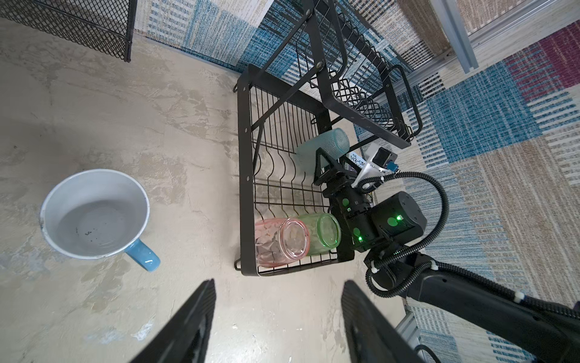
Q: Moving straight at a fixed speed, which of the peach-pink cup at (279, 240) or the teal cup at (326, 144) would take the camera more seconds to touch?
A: The teal cup.
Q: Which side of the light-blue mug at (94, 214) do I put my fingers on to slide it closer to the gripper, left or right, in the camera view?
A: Left.
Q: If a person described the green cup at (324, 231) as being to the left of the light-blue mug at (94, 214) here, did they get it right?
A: No.
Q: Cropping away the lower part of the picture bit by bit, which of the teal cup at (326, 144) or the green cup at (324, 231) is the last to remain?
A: The teal cup.
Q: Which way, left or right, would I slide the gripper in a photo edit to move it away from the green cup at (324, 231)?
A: Left.
